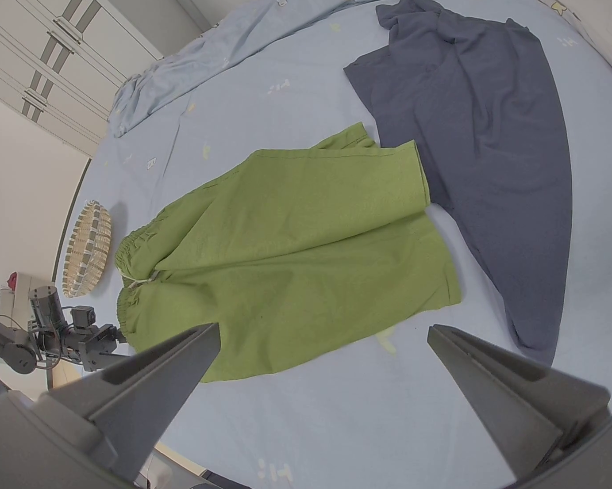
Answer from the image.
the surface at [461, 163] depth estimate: 210 millimetres.
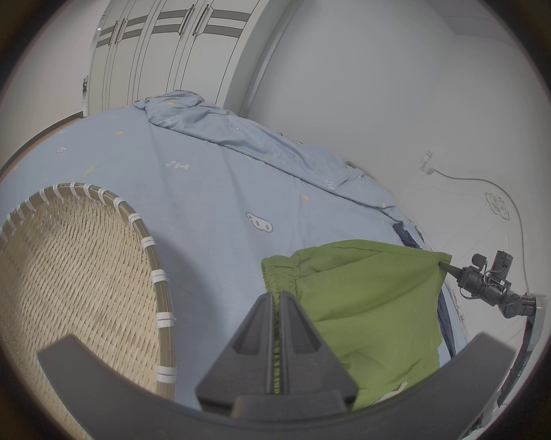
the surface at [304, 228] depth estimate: 301 millimetres.
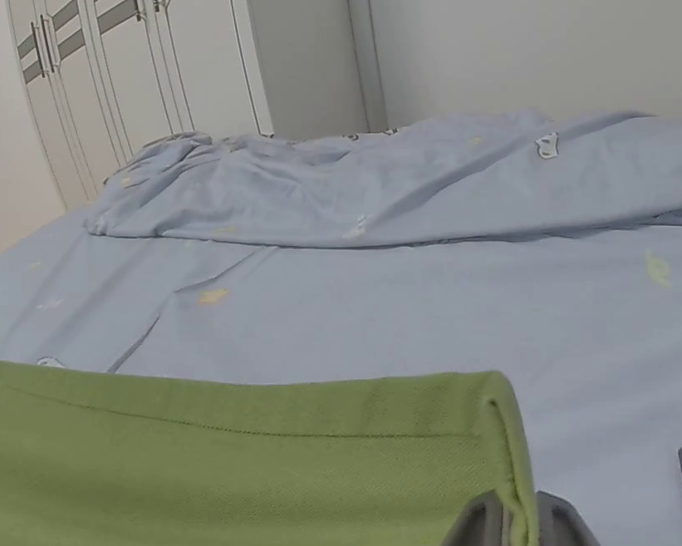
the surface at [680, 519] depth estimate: 136 millimetres.
